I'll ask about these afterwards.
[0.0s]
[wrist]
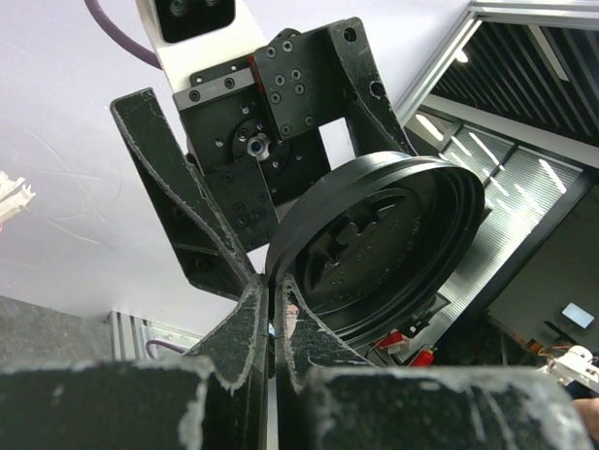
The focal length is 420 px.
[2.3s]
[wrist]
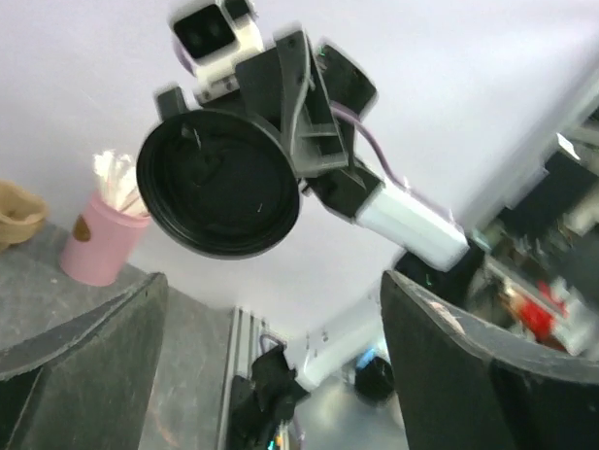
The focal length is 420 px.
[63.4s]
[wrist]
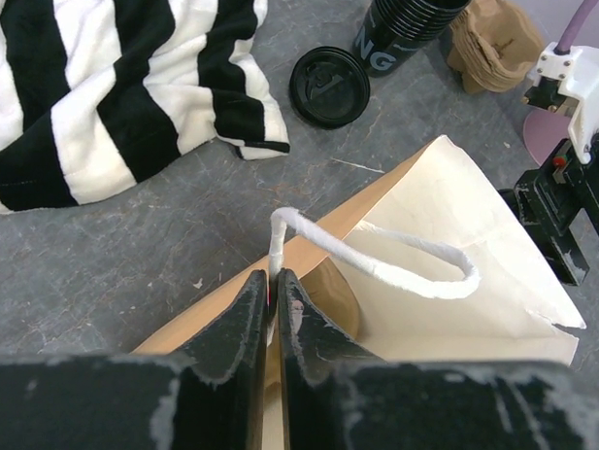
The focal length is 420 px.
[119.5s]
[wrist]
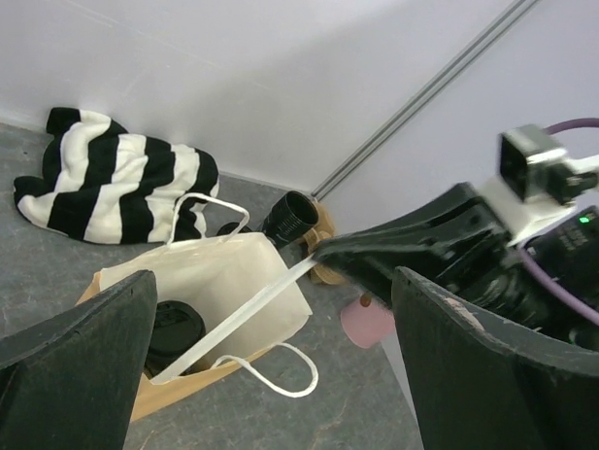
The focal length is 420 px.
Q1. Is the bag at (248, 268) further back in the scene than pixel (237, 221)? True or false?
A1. False

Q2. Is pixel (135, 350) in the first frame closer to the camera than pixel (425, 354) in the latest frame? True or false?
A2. False

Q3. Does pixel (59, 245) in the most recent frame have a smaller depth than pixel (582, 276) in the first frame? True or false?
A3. True

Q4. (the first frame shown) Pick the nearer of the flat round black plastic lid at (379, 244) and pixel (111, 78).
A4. flat round black plastic lid at (379, 244)

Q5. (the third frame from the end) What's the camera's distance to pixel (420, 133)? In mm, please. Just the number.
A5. 827

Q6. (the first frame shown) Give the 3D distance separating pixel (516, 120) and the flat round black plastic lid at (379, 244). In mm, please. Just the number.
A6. 4838

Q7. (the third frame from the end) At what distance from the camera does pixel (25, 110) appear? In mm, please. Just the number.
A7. 739

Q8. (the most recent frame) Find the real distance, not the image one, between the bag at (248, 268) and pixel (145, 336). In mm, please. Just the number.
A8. 397

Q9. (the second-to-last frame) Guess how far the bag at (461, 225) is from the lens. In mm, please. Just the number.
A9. 199

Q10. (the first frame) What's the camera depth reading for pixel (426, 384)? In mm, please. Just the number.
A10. 33

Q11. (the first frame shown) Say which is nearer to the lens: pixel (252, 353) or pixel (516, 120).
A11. pixel (252, 353)

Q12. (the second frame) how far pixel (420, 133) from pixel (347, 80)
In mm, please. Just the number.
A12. 494

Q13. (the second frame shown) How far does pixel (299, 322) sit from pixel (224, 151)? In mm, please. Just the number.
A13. 792

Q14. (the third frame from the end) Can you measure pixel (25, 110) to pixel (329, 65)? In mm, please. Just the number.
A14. 648

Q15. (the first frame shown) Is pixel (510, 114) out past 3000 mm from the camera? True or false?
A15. True

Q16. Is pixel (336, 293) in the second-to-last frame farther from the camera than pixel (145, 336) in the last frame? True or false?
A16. True

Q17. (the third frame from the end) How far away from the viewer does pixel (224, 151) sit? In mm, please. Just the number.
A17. 230

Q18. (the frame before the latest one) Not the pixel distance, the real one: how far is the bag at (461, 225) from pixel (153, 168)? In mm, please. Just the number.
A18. 309

